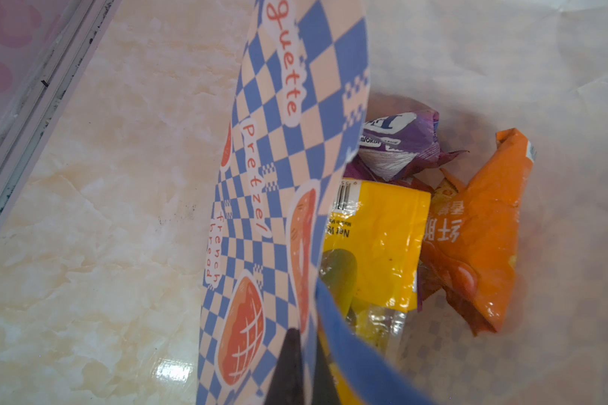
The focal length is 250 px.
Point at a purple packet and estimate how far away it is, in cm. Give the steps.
Position in the image: (400, 148)
Opposite edges: (392, 115), (408, 175)
Apparent size = sqrt((408 - 392)^2 + (175 - 115)^2) = 62 px
Physical size ≈ 4.8 cm
Depth = focal length * physical size / apparent size = 250 * 4.8 / 62 = 19.4 cm
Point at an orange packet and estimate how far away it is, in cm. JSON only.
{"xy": [470, 244], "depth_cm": 16.7}
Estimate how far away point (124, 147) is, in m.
0.294
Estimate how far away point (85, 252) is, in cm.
27.0
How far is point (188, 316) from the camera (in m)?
0.280
